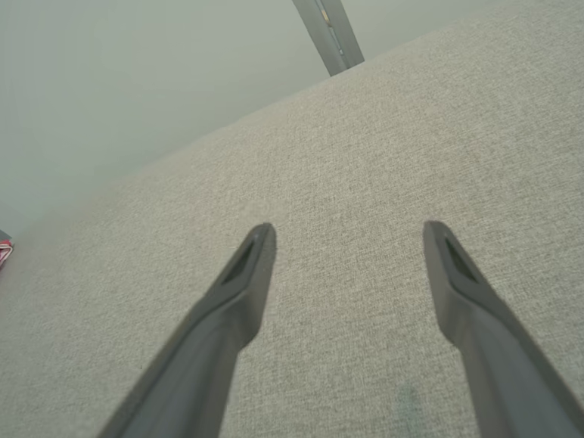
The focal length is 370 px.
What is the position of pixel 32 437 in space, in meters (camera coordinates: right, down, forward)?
(-0.169, 0.143, 0.262)

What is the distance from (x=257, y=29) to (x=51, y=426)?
0.63 meters

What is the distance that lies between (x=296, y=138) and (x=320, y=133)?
0.02m

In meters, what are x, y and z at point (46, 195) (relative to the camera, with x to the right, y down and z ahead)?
(-0.591, -0.058, 0.963)

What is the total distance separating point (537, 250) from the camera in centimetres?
16.1

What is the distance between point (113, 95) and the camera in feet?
2.53

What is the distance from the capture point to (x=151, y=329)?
0.26 meters

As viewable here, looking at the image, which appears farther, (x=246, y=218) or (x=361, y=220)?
(x=246, y=218)

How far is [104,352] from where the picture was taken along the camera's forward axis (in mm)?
273

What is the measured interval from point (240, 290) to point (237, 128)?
1.256 feet

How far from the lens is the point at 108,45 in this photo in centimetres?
70.3

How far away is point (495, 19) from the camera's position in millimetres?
324

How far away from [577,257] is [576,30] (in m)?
0.20

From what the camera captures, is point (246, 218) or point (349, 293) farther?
point (246, 218)

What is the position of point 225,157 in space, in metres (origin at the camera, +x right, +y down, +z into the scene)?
(-0.066, -0.062, 0.386)

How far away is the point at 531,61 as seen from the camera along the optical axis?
247 millimetres

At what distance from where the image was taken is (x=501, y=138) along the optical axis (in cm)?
21.2

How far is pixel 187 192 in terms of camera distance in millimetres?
372

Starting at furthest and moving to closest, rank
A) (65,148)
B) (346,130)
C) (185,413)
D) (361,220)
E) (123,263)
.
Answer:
(65,148), (123,263), (346,130), (361,220), (185,413)

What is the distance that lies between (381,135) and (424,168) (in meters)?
0.06

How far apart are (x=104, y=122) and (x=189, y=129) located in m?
0.18

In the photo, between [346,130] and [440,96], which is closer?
[440,96]

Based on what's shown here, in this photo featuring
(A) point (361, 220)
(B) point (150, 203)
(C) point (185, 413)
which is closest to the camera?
(C) point (185, 413)
